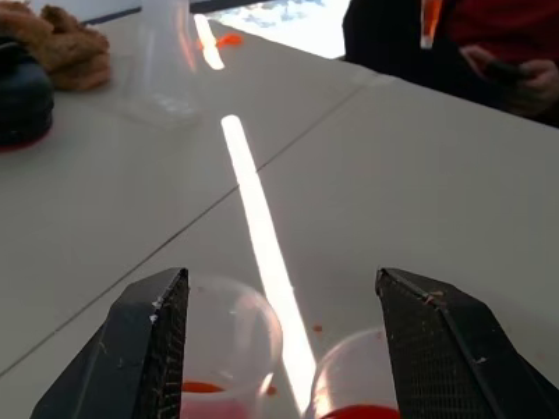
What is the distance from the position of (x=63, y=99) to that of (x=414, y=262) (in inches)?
16.25

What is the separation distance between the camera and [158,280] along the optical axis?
90 millimetres

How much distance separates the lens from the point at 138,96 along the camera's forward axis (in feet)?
1.913

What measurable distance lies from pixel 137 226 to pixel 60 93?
257 millimetres

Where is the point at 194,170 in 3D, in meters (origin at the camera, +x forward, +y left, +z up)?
(0.521, 0.081, 0.037)

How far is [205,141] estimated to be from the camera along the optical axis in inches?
22.43

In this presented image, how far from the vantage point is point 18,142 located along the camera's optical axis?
50.2 cm

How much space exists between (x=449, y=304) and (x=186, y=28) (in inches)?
21.81

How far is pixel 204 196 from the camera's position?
1.605 feet

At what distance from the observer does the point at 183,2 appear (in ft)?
1.845

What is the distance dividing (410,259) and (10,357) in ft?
1.017

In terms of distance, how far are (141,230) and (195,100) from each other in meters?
0.236

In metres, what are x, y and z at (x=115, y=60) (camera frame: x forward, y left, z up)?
(0.703, 0.212, 0.192)

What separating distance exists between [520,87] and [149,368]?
43.57 inches

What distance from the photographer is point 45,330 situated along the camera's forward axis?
0.338 meters

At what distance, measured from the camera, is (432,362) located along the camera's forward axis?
0.257 ft

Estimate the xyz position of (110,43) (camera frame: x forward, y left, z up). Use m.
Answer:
(0.750, 0.232, 0.227)

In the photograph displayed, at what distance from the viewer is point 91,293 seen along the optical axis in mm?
372
